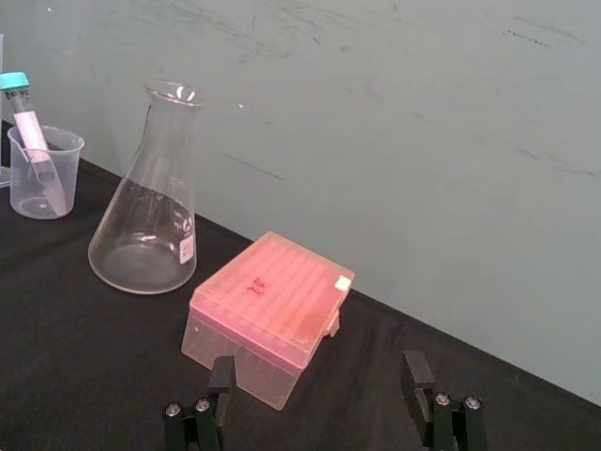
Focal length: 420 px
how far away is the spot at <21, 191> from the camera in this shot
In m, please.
around 0.352 meters

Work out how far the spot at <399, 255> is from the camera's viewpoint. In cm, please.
around 69.0 centimeters

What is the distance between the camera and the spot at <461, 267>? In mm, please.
around 663 millimeters

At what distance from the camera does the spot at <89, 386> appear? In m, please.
around 0.250 meters

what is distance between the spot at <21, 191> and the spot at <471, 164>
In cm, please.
around 55.0 centimeters

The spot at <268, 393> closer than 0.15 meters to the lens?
no

